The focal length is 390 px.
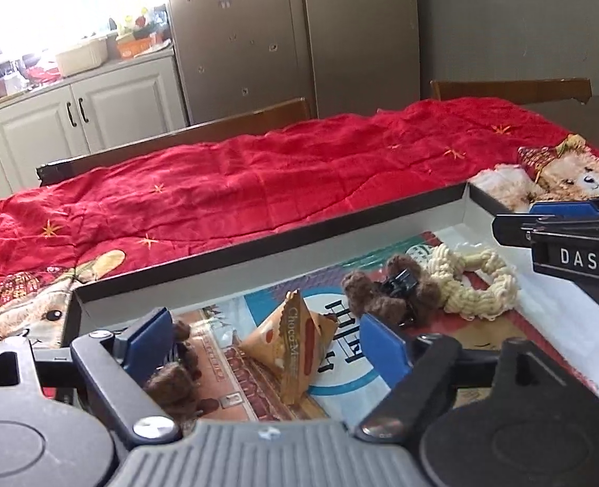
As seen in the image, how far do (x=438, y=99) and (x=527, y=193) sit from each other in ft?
1.193

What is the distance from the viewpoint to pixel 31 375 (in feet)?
0.228

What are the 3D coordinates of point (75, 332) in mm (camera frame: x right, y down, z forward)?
(-141, 59, 216)

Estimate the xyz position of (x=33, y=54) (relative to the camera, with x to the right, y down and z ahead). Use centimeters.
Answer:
(-129.6, -92.0, 143.2)

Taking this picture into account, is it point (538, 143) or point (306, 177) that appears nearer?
point (306, 177)

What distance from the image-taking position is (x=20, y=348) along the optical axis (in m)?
0.080

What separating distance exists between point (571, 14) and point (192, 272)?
1.150 metres

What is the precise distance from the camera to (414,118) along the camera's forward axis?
0.520m

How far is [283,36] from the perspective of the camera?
118.1 cm

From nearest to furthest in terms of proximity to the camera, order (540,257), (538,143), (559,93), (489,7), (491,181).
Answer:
(540,257), (491,181), (538,143), (559,93), (489,7)

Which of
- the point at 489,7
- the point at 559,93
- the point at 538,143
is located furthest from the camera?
the point at 489,7

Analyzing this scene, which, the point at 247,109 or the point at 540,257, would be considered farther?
the point at 247,109

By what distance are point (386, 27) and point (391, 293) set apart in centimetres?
135.5

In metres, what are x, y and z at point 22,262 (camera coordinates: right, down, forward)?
(-0.280, 0.023, 0.326)

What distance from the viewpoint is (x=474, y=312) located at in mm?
228

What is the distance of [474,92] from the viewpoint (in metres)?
0.676

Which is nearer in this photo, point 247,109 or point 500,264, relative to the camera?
point 500,264

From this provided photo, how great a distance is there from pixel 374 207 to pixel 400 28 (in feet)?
4.287

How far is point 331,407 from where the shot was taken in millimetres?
195

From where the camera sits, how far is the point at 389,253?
11.36 inches

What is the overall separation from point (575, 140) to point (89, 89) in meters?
1.631

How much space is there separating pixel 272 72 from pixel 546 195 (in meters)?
1.095

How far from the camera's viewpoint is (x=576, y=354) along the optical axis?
0.192 m
